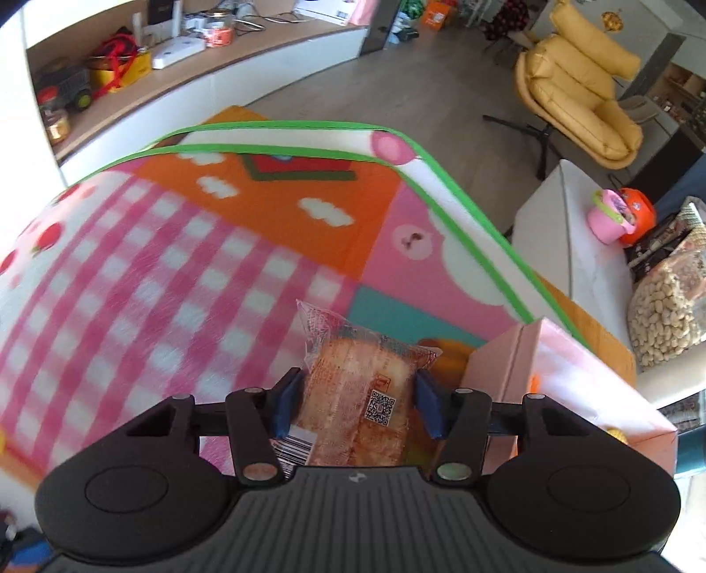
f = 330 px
Quick one: depth of the surface at (366, 395) (metres)?
=> 0.123
Quick one: depth of the surface at (295, 363) (metres)?
=> 0.176
Quick one: depth of the surface at (142, 196) (metres)?
=> 0.187
